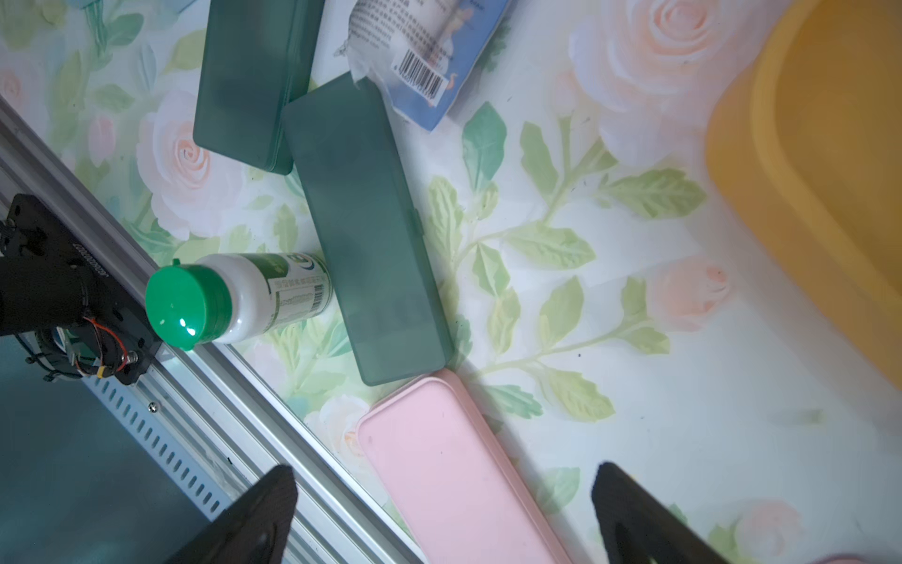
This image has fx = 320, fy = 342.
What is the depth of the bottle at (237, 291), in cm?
18.1
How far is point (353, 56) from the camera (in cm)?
20.2
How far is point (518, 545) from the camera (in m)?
0.22
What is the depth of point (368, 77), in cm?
21.0
